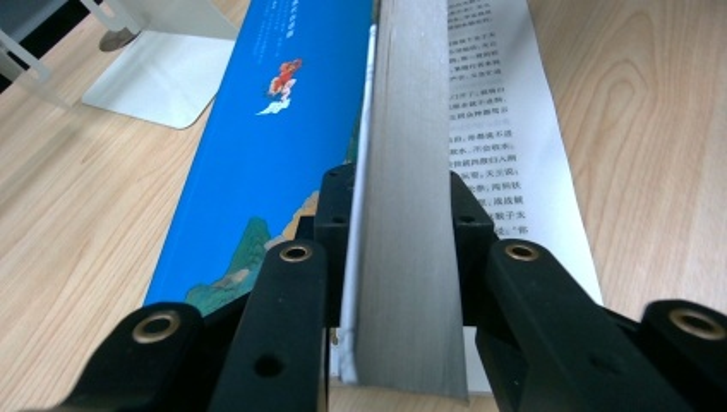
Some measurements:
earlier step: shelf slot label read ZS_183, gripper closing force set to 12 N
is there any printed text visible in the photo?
yes, there's printed text in view.
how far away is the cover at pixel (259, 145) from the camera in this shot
0.173 m.
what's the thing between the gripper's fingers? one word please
book
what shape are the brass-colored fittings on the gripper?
round, like little rings
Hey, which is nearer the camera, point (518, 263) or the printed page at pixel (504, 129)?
Point (518, 263).
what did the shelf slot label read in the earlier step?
ZS_183
